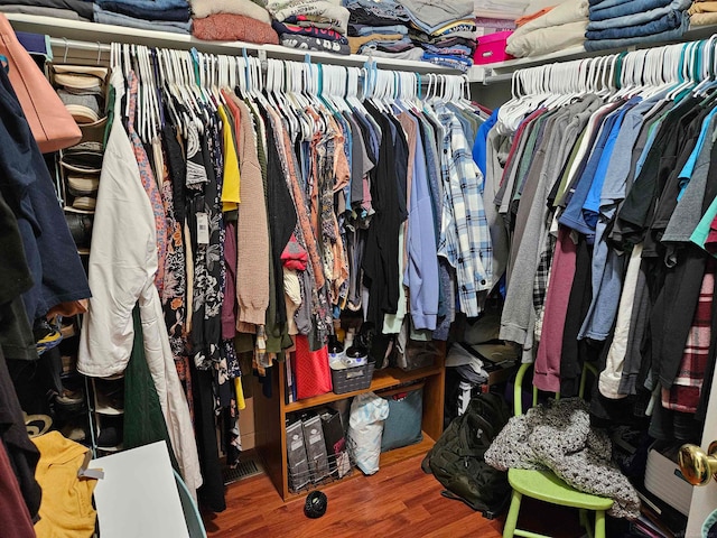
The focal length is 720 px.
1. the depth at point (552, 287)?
Roughly 2.30 metres
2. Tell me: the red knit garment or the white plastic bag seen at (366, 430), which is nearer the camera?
The red knit garment
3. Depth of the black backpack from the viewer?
Roughly 2.91 metres
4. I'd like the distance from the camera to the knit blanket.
Roughly 2.41 metres
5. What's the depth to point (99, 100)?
Roughly 2.31 metres
